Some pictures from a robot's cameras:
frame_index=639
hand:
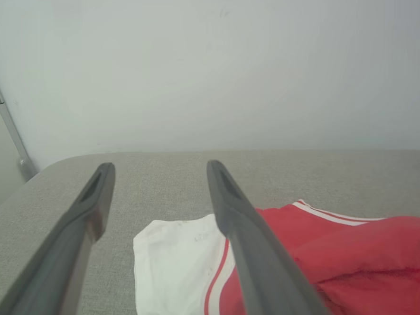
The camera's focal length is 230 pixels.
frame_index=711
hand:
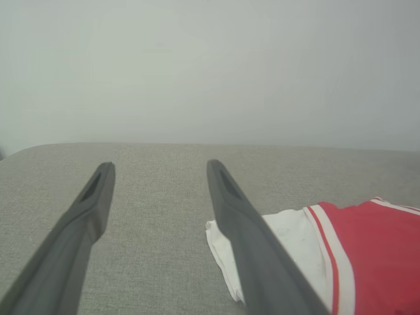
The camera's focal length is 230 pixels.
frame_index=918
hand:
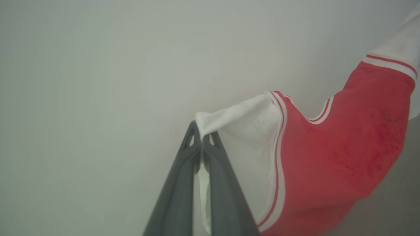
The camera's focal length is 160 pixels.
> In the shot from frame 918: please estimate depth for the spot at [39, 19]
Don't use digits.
Twenty-one centimetres.
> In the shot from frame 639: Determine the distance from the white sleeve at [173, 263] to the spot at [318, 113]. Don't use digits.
Fifty-five centimetres.
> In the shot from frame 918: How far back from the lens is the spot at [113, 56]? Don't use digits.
Twenty-seven centimetres.
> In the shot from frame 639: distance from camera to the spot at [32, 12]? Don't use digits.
Forty-nine centimetres.
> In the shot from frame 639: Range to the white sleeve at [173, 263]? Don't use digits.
Twenty-five centimetres.
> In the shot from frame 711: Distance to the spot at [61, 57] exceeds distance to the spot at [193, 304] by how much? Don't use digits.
Thirty-three centimetres.
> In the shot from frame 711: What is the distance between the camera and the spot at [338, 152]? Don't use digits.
Forty-five centimetres.
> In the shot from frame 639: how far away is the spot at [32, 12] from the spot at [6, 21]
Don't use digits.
Eight centimetres.
